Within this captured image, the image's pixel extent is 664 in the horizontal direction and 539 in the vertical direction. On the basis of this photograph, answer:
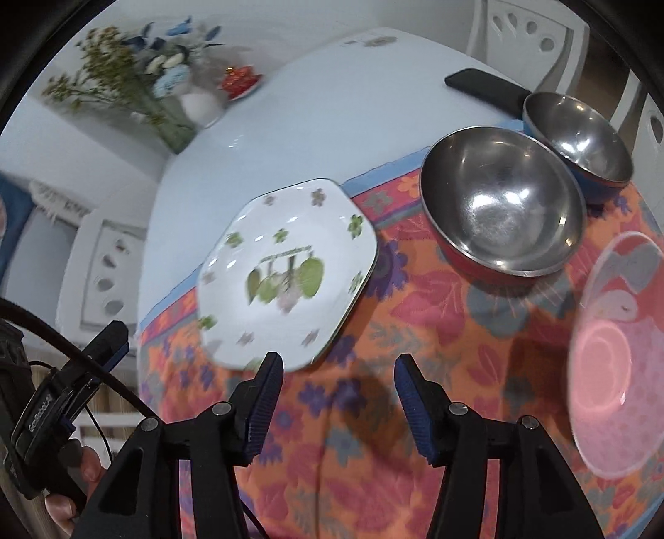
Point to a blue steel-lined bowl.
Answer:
(581, 141)

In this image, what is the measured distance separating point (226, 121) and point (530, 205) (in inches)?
25.06

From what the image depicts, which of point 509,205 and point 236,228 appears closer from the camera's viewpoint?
point 509,205

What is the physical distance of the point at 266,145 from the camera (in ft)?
1.154

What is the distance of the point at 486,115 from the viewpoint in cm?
22.5

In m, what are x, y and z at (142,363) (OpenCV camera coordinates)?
(-0.289, 0.107, 0.298)

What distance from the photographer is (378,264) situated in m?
0.211

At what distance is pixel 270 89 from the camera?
0.463 metres

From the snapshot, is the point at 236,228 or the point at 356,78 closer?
the point at 236,228

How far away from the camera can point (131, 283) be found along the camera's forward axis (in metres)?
0.456

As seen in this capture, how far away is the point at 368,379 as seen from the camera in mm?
185

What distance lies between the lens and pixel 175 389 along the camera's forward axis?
0.255 meters

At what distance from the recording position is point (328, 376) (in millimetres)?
197

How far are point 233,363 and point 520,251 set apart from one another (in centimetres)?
24.0

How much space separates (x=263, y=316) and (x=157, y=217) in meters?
0.424

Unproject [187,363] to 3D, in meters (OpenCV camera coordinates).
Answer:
(-0.172, 0.082, 0.259)

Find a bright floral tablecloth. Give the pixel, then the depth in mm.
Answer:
[373, 414], 174 mm

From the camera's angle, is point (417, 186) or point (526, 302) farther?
point (417, 186)

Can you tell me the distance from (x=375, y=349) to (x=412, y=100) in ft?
1.107
